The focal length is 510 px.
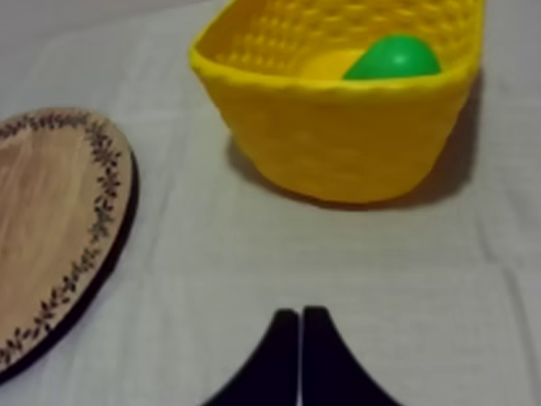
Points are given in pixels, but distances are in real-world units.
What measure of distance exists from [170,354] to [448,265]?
0.176 m

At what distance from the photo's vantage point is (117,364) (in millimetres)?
288

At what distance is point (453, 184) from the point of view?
339 millimetres

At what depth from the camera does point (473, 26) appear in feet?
1.035

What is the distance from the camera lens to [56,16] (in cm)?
62.6

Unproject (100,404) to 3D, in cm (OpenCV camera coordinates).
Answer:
(-10.2, 11.7, 27.1)

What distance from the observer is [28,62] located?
59.5cm

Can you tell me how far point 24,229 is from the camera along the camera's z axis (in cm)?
37.9

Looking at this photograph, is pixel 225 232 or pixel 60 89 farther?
pixel 60 89

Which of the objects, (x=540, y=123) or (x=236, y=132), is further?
(x=540, y=123)

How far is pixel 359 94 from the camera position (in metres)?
0.262

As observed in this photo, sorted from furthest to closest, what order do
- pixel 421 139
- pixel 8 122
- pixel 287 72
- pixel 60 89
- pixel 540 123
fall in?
1. pixel 60 89
2. pixel 8 122
3. pixel 287 72
4. pixel 540 123
5. pixel 421 139

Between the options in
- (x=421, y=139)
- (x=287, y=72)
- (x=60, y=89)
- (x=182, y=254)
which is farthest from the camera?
(x=60, y=89)

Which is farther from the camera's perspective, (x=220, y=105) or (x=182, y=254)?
(x=182, y=254)

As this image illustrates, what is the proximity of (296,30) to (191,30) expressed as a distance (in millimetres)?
167

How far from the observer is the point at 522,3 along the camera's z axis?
1.649 ft

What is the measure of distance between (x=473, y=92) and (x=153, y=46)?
13.65 inches

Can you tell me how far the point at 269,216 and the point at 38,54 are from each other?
45.0cm

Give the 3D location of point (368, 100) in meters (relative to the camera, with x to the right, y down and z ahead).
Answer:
(0.052, -0.055, 0.264)

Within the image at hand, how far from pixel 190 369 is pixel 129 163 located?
0.592 ft

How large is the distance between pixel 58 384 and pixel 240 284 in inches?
5.28

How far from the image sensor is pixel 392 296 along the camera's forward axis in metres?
0.289

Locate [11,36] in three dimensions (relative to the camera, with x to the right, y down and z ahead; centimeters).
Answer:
(-38.0, -23.9, 64.0)
